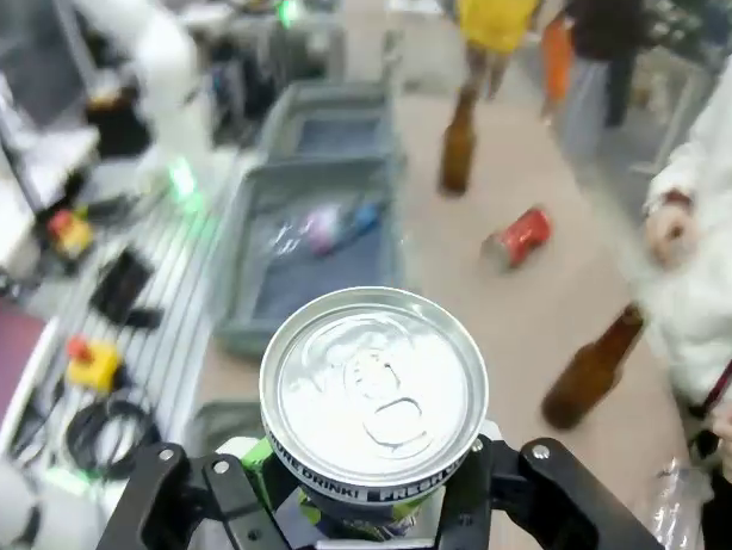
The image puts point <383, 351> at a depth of 10.8 centimetres.
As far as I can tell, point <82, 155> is 96.3 centimetres from the camera.
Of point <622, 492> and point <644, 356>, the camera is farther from point <644, 356>.
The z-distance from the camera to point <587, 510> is 7.6 centimetres.
